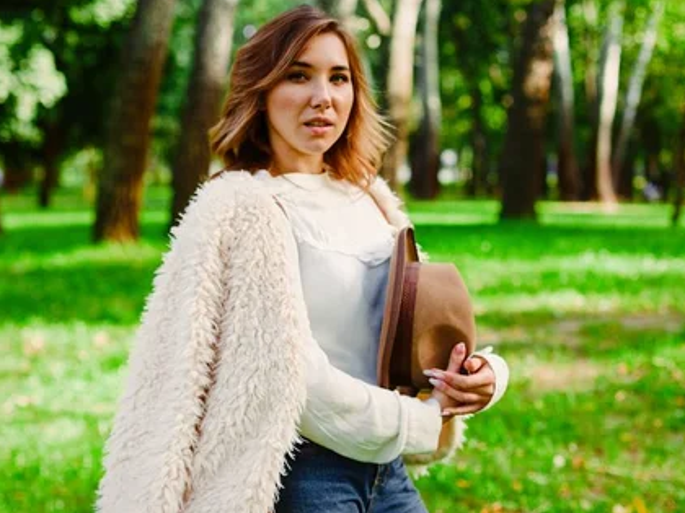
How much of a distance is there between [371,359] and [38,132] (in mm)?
35719

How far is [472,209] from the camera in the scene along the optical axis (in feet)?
94.7

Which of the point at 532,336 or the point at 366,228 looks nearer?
the point at 366,228

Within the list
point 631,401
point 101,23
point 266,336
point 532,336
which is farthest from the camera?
point 101,23

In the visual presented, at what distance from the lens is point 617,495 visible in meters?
5.64

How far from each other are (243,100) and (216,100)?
13.5m

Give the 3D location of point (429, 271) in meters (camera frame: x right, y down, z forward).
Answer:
(0.20, 0.03, 2.41)

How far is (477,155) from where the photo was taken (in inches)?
1850

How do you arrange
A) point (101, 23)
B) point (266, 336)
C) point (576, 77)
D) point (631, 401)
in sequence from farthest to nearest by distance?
point (576, 77)
point (101, 23)
point (631, 401)
point (266, 336)

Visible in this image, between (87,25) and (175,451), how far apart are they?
30346 millimetres

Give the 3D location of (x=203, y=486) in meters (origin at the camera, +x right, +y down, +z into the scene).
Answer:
(-0.29, 0.49, 2.24)

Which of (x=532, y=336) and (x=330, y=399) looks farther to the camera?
(x=532, y=336)

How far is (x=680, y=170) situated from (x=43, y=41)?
17.5 meters

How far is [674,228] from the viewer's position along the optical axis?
71.2 ft

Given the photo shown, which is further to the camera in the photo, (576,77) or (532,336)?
(576,77)

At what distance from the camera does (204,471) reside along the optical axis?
2244mm

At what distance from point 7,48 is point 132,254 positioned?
15273 millimetres

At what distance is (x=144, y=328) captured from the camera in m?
2.32

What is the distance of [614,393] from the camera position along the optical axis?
773cm

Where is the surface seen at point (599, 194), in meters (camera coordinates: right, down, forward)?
(7.70, -1.86, 31.98)

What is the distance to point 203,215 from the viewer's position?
231 centimetres

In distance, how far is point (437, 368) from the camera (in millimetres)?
2414

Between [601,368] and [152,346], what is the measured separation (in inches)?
262
